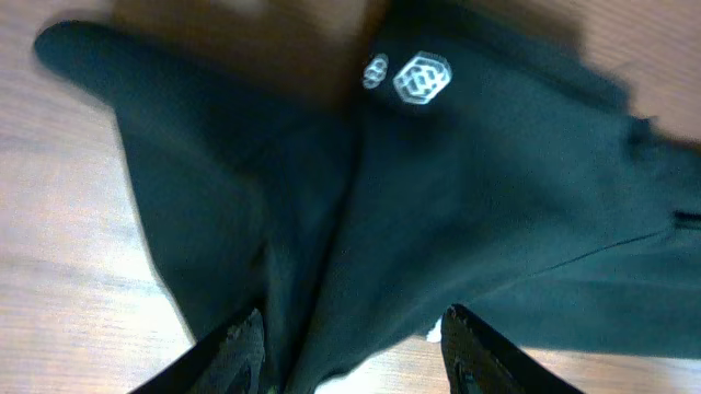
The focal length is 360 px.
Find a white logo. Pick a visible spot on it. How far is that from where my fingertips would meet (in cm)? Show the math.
Where the fingertips would meet: at (349, 323), depth ≈ 9.5 cm
White logo: at (424, 76), depth ≈ 15.8 cm
Forward = object depth − fingertip depth = 15.8 − 9.5 = 6.3 cm
Right of the fingertips ≈ 3.3 cm
Down from the fingertips ≈ -8.8 cm
Distance = √(forward² + right² + down²) = √(6.3² + 3.3² + (-8.8)²) = 11.3 cm
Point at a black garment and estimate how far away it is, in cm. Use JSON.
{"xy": [500, 200], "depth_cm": 18.7}
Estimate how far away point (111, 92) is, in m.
0.14
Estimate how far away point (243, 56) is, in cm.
15.3
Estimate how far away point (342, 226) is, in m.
0.17
